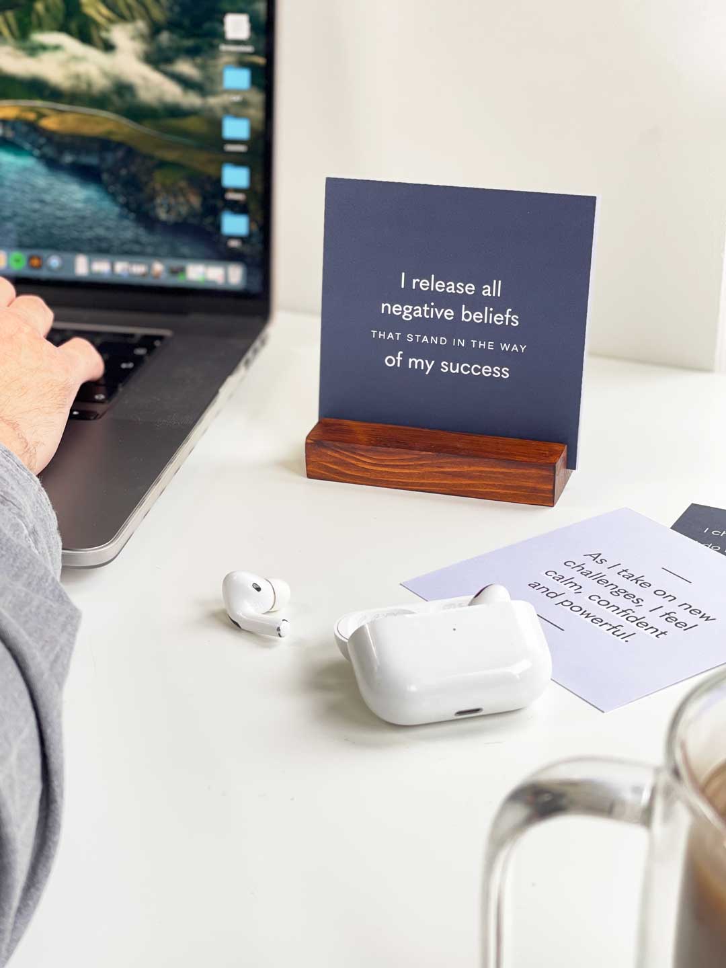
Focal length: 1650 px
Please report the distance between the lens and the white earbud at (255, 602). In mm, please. 497
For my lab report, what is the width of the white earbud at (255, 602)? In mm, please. 25
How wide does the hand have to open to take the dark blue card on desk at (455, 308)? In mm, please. 95
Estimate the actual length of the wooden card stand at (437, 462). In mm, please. 92
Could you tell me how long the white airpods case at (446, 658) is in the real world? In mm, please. 57
